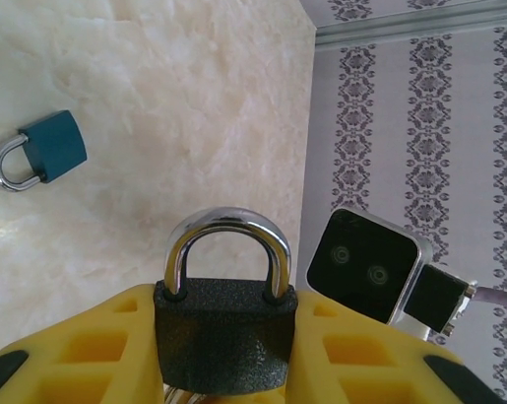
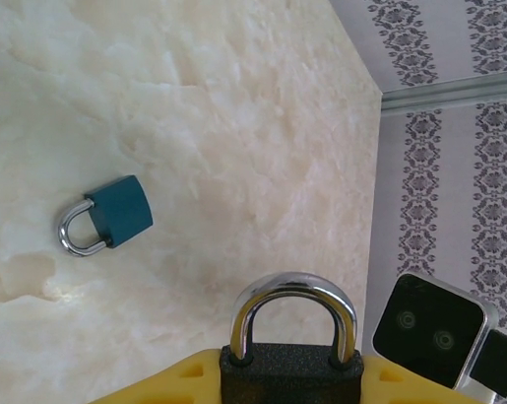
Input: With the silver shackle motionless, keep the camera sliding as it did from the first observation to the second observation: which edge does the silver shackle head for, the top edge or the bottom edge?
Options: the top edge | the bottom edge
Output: the bottom edge
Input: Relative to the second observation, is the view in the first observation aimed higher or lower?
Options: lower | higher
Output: lower
